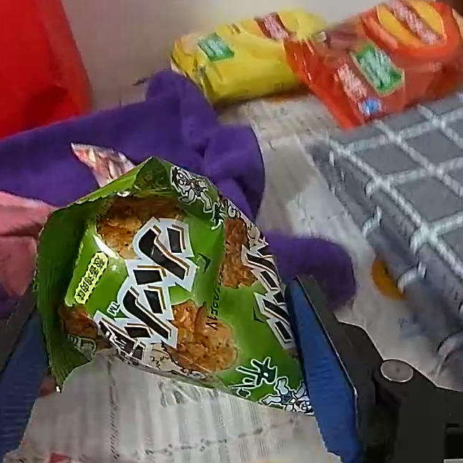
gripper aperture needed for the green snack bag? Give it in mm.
58 mm
